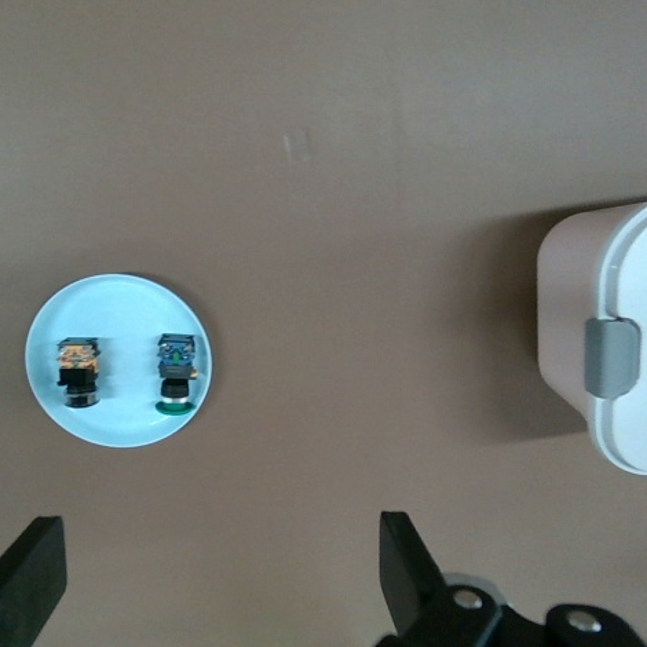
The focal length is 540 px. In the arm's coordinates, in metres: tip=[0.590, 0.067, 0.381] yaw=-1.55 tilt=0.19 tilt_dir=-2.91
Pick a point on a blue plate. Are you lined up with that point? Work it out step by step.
Blue plate: pixel (124, 310)
Going straight down, the gripper lands at: (232, 280)
Error right in the picture: about -0.111 m
Error up in the picture: about -0.027 m
Picture right, in the arm's axes = (cos(yaw), sin(yaw)) = (cos(-1.55), sin(-1.55)) = (0.021, -1.000)
Picture up, in the arm's axes = (-sin(yaw), cos(yaw)) = (1.000, 0.021)
Move = error right * picture right + error up * picture up = -0.111 * (0.021, -1.000) + (-0.027) * (1.000, 0.021) = (-0.029, 0.110) m
Goal = tip + move = (0.590, 0.067) + (-0.029, 0.110) = (0.561, 0.177) m
Distance to move = sqrt((-0.029)^2 + 0.110^2) = 0.114 m
Lined up (within 0.02 m)? 0.114 >= 0.02, so no
